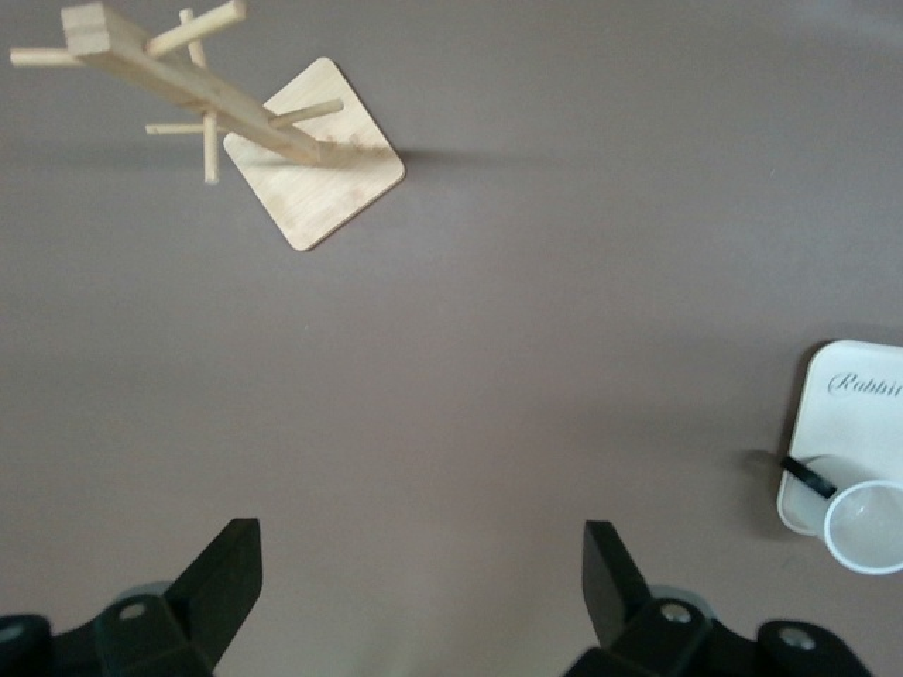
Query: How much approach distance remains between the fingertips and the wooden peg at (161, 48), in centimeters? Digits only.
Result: 17.8
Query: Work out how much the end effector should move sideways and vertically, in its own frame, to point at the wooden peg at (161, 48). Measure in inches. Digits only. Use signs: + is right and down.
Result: -6.5, -8.8
